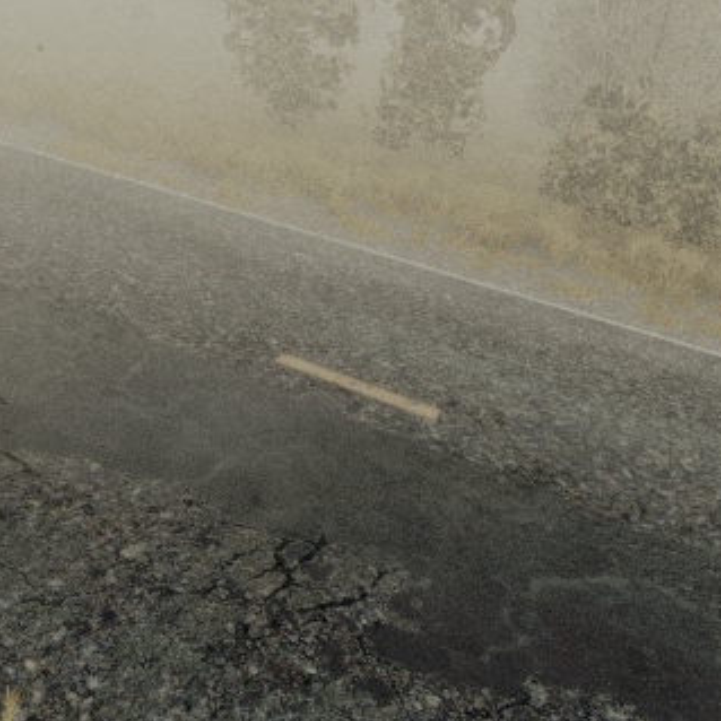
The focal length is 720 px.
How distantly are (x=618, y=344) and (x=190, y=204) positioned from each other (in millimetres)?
6106

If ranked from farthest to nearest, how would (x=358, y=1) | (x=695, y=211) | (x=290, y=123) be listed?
(x=358, y=1) → (x=290, y=123) → (x=695, y=211)

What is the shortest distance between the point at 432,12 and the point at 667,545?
11.8m

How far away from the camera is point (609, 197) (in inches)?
466

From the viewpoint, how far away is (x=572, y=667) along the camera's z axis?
3943 mm

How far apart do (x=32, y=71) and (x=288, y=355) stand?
46.3ft

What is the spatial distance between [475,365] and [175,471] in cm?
312

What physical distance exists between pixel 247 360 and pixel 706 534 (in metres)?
3.77

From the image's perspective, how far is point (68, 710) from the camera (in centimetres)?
344

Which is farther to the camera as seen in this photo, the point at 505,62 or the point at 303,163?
the point at 505,62

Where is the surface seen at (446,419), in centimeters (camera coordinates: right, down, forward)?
(70, 45, 589)

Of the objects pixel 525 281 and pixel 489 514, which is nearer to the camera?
pixel 489 514

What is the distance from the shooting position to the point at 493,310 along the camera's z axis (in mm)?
8267

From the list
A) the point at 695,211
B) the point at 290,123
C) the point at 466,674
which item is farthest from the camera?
the point at 290,123

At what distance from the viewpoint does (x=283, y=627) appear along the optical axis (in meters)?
3.94

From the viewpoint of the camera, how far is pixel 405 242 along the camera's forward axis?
1071cm

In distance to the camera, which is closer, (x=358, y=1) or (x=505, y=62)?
(x=358, y=1)

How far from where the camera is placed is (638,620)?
14.0 ft

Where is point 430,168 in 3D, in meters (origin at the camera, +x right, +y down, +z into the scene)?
(1.47, -4.04, 14.71)

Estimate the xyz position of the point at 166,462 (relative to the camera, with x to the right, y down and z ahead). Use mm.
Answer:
(-1297, 658, 4954)

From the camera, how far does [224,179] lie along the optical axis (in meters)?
12.3

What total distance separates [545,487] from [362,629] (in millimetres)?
1917

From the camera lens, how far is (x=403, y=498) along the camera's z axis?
16.2 ft
